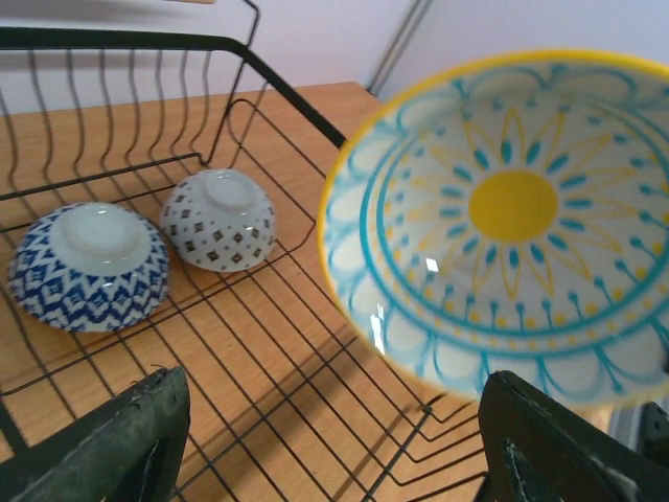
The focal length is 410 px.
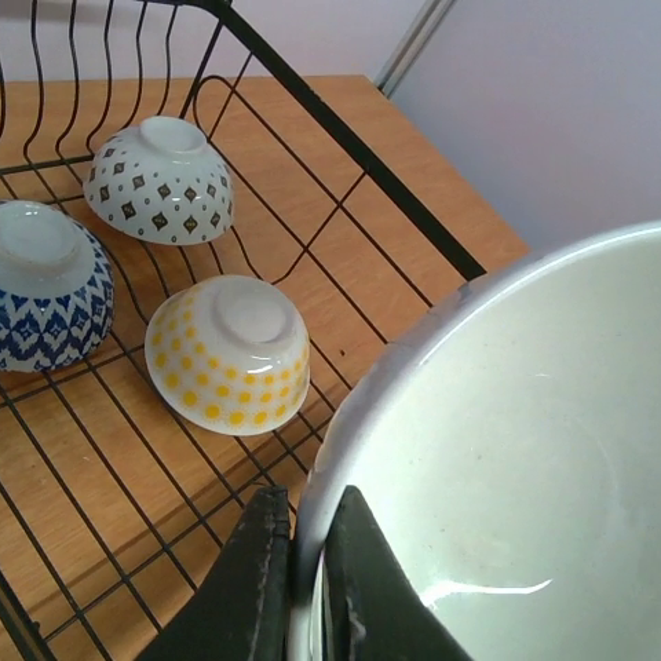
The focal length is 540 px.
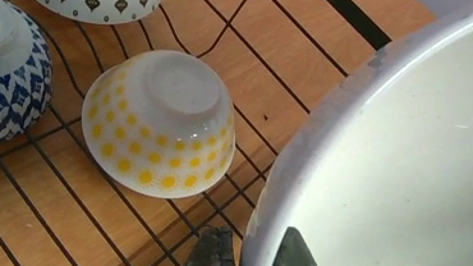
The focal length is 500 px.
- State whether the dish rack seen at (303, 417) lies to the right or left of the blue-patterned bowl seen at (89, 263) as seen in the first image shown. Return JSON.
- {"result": "right"}
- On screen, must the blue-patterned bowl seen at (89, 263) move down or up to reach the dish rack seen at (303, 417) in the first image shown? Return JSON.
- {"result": "down"}
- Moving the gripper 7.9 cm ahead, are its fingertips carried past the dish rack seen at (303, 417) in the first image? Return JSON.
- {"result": false}
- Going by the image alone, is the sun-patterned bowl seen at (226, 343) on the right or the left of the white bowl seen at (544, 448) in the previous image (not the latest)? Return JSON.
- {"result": "left"}
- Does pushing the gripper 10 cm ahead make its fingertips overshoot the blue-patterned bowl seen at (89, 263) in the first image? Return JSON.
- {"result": false}
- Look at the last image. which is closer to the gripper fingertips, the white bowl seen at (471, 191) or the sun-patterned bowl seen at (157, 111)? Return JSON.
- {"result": "white bowl"}
